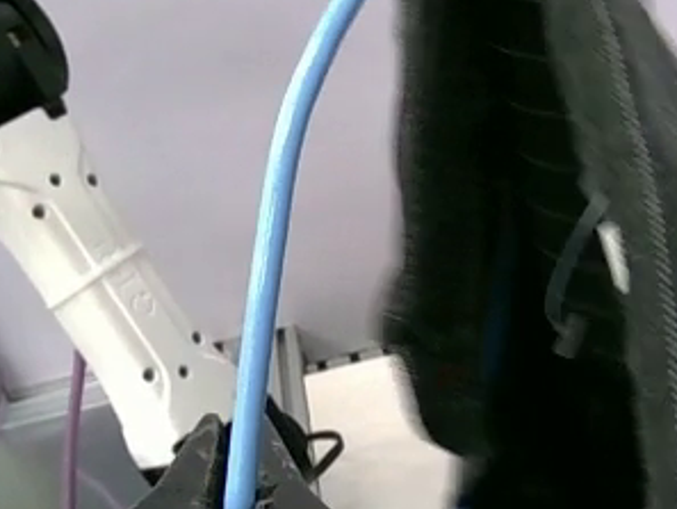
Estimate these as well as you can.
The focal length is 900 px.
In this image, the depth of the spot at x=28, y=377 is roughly 81.1 centimetres.
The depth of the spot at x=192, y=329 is 48.7 centimetres.
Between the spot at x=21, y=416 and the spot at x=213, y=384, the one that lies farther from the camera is the spot at x=21, y=416.
